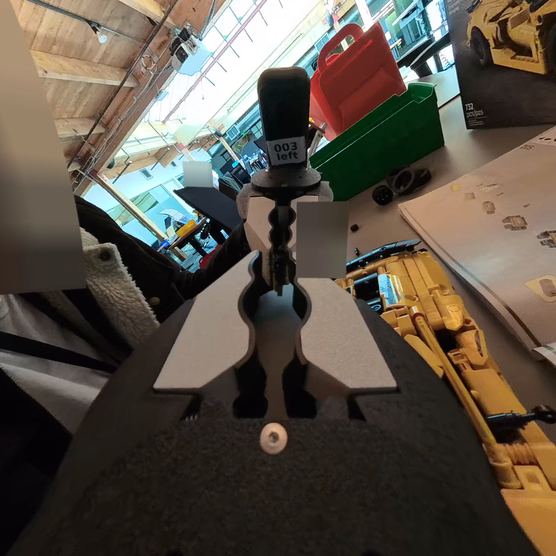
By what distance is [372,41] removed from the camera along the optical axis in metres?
0.797

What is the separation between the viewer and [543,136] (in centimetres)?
28.4

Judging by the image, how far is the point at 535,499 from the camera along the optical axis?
88 mm

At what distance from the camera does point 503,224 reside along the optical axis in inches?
9.06

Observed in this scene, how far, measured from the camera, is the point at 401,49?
3.683 m

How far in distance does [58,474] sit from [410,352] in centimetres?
9.2

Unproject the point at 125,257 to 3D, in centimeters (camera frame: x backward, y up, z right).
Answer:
(-36.2, 3.2, -23.7)

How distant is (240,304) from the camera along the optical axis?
0.093 meters

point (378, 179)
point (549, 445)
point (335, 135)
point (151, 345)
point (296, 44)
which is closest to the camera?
point (151, 345)

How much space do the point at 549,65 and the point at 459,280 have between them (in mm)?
283

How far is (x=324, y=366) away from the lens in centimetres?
6.9

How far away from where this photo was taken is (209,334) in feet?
0.261

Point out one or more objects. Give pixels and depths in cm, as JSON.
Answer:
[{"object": "red carrier", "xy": [355, 78], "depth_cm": 84.4}]

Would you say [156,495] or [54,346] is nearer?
[156,495]

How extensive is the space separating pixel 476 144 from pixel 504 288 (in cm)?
33.4

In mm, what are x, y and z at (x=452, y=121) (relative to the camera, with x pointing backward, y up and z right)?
(-495, 333, 370)

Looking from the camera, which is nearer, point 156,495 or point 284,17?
point 156,495

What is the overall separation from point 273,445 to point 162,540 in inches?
0.95
